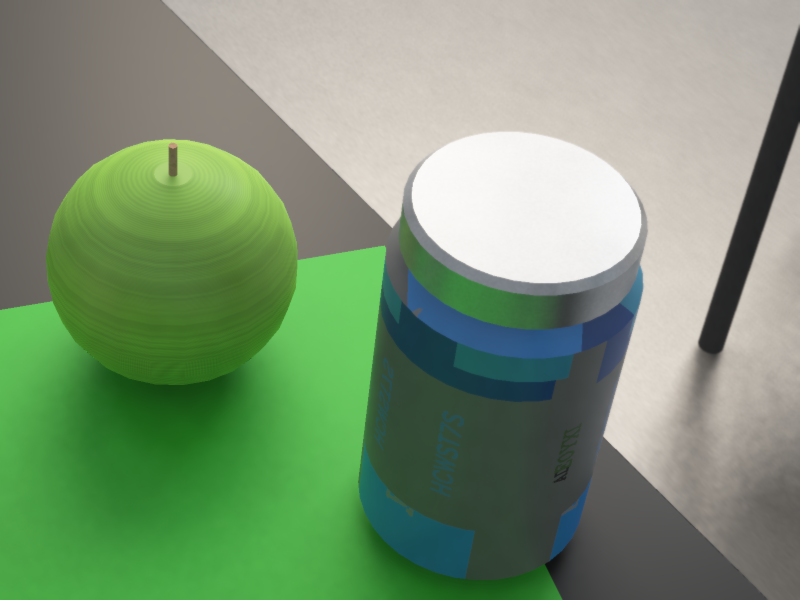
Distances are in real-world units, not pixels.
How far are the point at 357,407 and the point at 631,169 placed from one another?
1476mm

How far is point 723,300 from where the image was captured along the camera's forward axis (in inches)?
64.86

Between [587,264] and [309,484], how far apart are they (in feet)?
0.425

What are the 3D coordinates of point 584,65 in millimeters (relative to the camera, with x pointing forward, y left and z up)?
(2064, -239, 304)

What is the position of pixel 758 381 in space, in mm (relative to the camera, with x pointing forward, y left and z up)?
(1677, -378, -86)

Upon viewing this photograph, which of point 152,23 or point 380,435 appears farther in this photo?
point 152,23

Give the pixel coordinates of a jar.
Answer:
[498,351]

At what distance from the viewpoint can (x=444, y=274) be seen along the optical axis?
36.8cm

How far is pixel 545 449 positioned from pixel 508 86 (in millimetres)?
1648

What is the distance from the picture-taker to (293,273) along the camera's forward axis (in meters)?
0.465

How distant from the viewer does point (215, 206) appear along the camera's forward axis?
443 millimetres

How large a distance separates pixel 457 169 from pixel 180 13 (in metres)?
1.732

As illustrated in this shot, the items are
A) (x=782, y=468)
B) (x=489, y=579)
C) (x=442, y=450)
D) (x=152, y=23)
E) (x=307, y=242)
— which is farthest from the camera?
(x=782, y=468)

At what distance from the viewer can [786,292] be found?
178.3cm

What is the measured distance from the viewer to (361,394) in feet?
1.595

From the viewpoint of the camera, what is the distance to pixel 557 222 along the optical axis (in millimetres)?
378

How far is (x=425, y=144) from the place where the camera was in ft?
6.276

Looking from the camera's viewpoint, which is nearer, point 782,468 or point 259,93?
point 782,468
